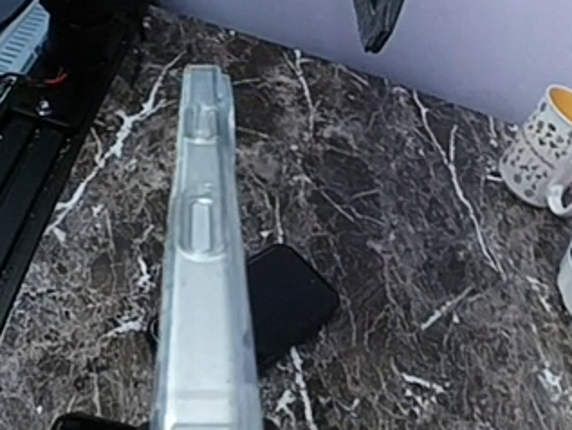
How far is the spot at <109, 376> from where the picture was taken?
Approximately 39.4 cm.
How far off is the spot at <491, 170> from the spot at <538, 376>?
Around 27.7 cm.
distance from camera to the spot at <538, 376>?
It's roughly 52.7 cm from the lens.
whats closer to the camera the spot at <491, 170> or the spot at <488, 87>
Should be the spot at <491, 170>.
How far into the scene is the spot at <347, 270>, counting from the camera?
I'd say 53.4 cm.
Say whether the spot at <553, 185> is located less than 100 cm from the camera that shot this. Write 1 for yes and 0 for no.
1
